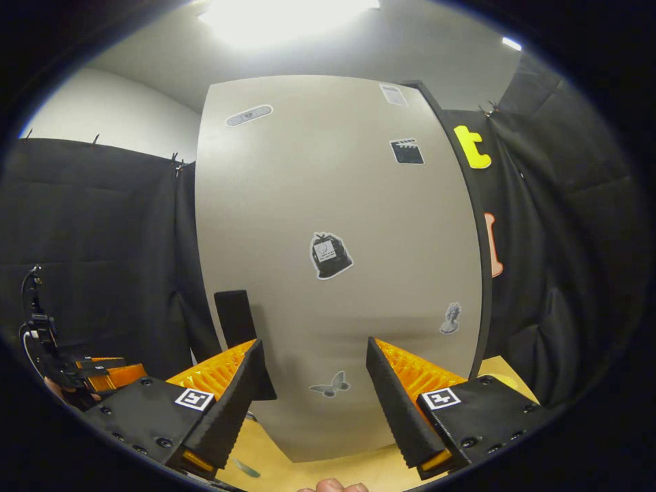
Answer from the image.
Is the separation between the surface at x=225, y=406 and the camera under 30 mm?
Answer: no
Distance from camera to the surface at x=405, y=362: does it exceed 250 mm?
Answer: no
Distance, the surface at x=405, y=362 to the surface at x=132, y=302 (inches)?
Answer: 28.9 in
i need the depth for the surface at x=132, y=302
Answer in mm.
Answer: 441 mm
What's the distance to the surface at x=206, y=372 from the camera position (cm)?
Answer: 8.7 cm
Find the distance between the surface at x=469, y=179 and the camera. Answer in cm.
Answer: 25.4 cm
